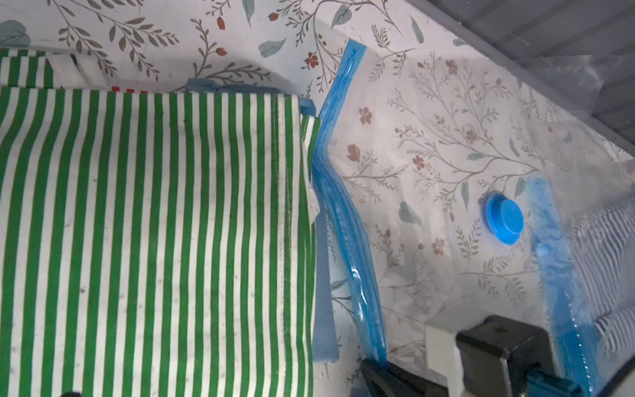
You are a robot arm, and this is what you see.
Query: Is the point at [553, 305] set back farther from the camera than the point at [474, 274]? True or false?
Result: True.
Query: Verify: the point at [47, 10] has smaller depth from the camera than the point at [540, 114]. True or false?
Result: True.
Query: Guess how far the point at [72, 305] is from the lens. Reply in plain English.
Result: The point at [72, 305] sits about 14.9 centimeters away.
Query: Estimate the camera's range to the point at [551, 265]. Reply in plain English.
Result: It's about 46.3 centimeters away.
